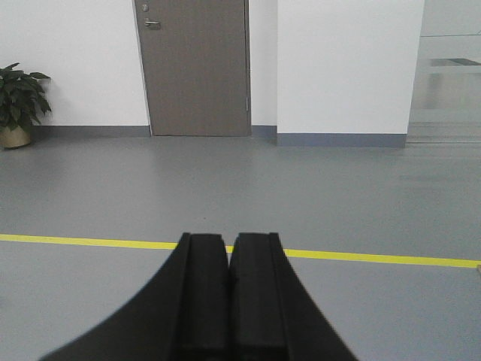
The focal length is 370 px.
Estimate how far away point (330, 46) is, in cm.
262.4
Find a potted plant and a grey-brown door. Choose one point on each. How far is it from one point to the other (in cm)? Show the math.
Potted plant: pixel (19, 105), depth ≈ 303.8 cm
Grey-brown door: pixel (195, 68), depth ≈ 307.4 cm
Offset across the image ≈ 146.6 cm
Depth offset = 307.4 - 303.8 = 3.6 cm
Straight-line distance = √(offset across the image² + depth offset²) = √(146.6² + 3.6²) = 146.6 cm
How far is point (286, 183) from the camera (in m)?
2.308
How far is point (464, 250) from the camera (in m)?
1.596
